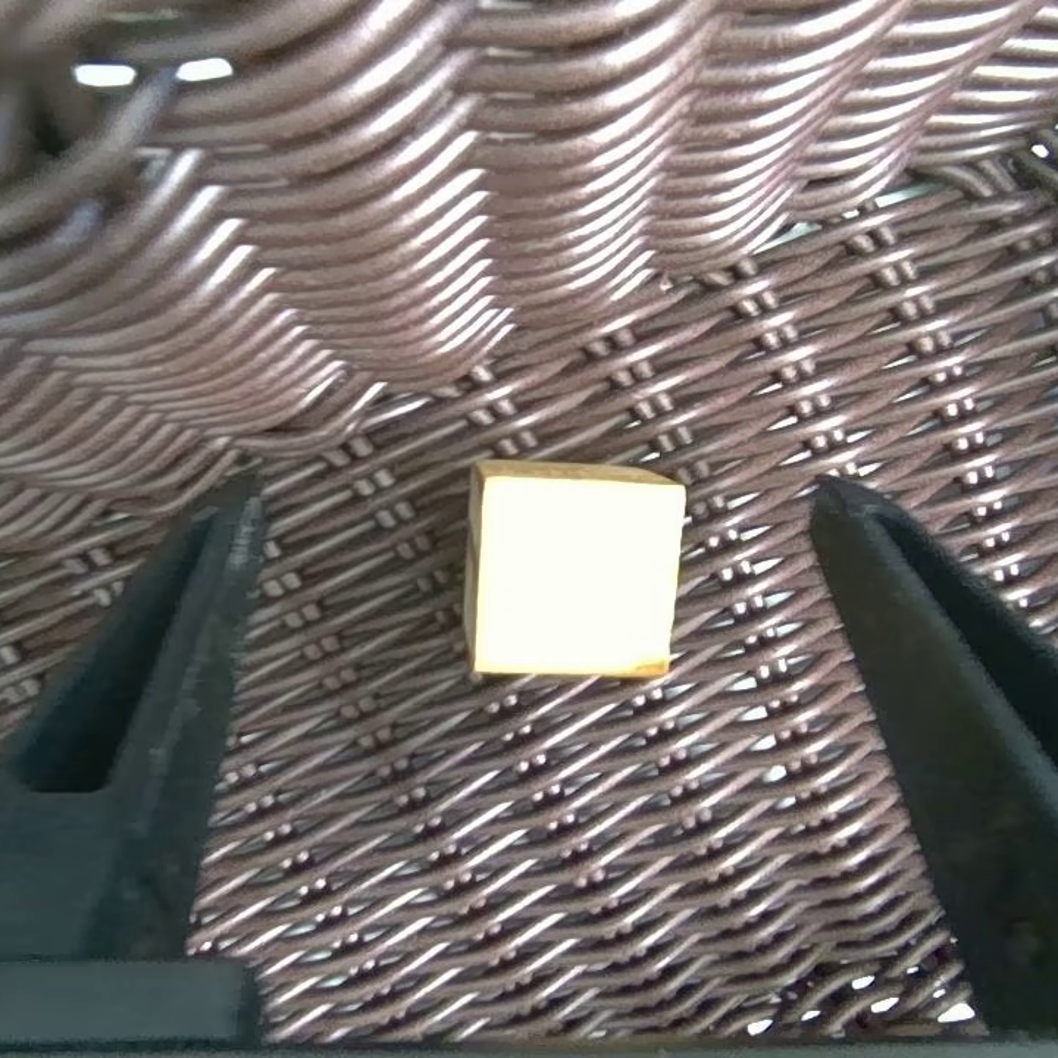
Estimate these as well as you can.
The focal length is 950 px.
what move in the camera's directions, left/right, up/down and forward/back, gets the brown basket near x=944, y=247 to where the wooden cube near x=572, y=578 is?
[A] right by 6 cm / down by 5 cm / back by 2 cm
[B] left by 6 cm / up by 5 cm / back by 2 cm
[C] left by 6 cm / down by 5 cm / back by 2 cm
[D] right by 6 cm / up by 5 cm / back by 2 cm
[C] left by 6 cm / down by 5 cm / back by 2 cm
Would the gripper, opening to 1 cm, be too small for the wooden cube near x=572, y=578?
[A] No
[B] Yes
[B] Yes
